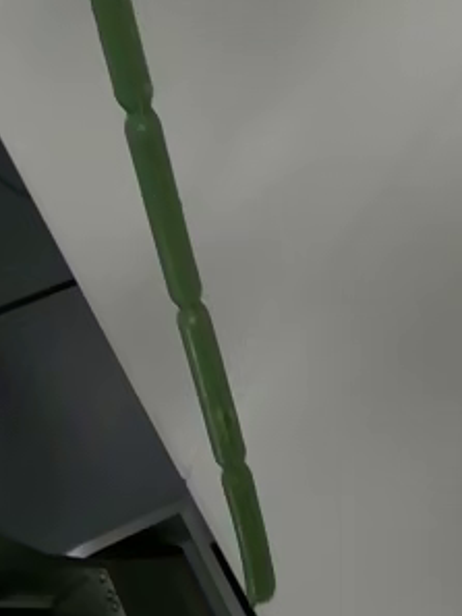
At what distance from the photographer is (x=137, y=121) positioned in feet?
0.384

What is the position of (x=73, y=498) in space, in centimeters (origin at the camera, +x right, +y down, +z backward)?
(-38.2, 46.2, -202.9)

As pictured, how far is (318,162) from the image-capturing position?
0.378 meters

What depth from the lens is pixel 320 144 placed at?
0.377 m

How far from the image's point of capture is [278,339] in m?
0.401

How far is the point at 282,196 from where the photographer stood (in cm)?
39.7

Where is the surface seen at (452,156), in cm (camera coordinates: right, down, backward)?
(8.9, -6.1, -32.2)

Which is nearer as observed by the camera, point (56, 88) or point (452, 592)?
point (452, 592)

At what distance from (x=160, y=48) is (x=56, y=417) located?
171.1 cm

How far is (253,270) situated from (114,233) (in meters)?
0.129

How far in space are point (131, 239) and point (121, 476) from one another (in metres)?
1.447

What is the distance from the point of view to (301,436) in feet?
1.285

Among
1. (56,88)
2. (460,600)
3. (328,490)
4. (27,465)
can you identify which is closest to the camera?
(460,600)

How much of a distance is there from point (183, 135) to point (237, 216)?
0.066 m

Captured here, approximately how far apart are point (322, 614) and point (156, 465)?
1.407 metres

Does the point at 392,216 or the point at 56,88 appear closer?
the point at 392,216

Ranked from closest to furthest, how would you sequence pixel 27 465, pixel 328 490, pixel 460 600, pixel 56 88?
pixel 460 600 < pixel 328 490 < pixel 56 88 < pixel 27 465

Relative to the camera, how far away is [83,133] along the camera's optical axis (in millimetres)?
535

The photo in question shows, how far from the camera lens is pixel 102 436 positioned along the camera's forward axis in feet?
6.312

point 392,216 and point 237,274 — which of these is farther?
point 237,274

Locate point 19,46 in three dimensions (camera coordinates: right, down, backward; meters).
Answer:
(-0.156, -0.194, -0.601)

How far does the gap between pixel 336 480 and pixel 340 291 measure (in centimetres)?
8.6

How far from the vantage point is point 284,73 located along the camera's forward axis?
394 mm
